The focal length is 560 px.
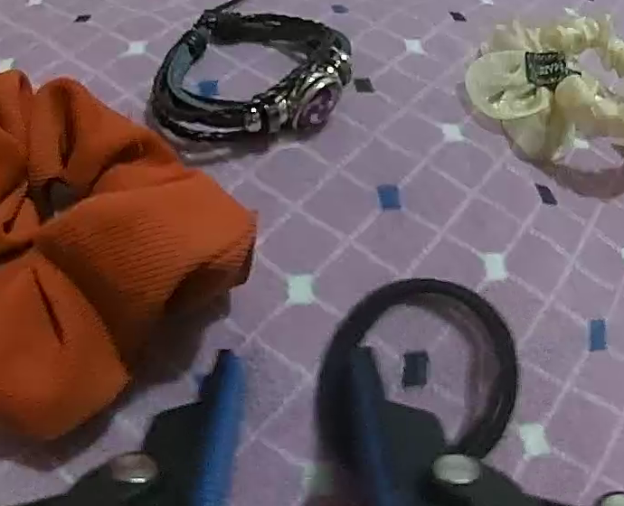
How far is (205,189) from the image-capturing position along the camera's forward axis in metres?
0.110

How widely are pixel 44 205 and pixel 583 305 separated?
146 mm

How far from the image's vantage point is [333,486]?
0.114m

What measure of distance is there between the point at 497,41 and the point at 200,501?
190 millimetres

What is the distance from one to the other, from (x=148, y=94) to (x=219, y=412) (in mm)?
119

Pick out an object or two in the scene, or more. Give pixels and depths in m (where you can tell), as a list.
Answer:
- black leather bracelet [255,83]
- orange scrunchie [47,241]: 0.096 m
- black hair tie [431,363]

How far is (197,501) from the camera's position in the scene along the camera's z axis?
7.6 centimetres

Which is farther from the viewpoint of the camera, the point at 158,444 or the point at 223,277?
the point at 223,277

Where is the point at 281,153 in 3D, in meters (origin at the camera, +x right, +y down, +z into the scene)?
(-0.009, -0.030, 0.166)

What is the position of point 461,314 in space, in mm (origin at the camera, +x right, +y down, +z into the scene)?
(38, 16, 139)

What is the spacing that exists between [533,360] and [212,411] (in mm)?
83

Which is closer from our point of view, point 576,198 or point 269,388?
point 269,388

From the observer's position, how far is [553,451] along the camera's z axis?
0.120 meters

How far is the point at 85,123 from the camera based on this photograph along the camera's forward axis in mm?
127

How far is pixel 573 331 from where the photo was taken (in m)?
0.140

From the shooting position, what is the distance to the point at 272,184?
15.9cm

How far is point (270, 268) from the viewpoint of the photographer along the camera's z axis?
0.144 m

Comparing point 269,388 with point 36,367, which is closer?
point 36,367
